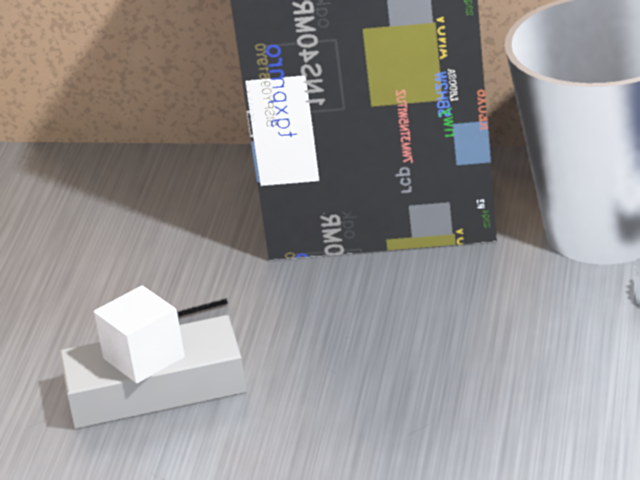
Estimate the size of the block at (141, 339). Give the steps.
Actual size ~ 3.4 cm
Edges: (120, 297), (158, 370)
Size in pixels = sqrt((158 - 120)**2 + (370 - 297)**2) = 82 px
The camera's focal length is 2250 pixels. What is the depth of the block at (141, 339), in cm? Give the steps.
Distance = focal length * actual size / size in pixels = 2250 * 3.4 / 82 = 93.3 cm
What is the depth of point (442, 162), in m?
0.969
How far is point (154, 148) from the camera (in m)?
1.092
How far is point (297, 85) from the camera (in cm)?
94.9
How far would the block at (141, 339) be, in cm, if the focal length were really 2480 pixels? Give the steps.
Distance = focal length * actual size / size in pixels = 2480 * 3.4 / 82 = 102.8 cm
